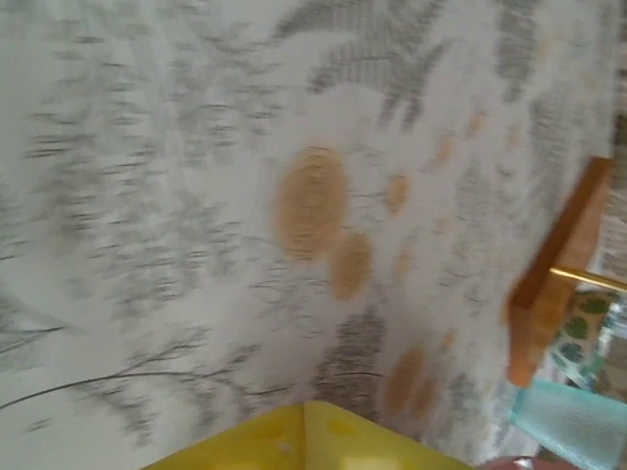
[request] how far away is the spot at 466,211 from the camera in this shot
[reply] 11.3 inches
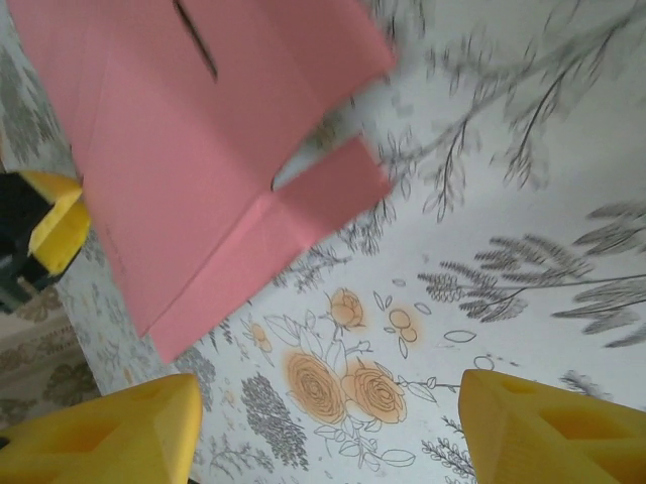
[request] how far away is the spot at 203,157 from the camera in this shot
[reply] 7.6 inches
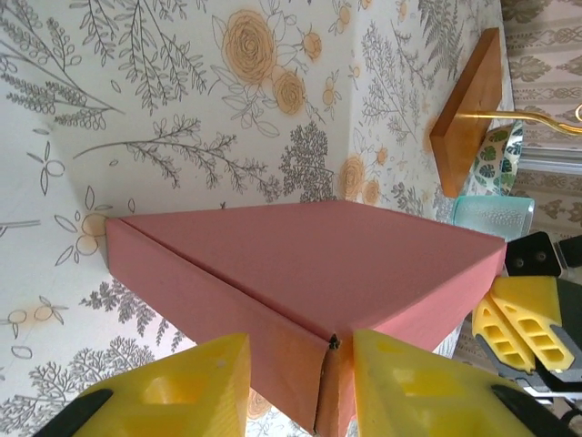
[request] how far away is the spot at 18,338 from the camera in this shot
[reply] 5.9 inches
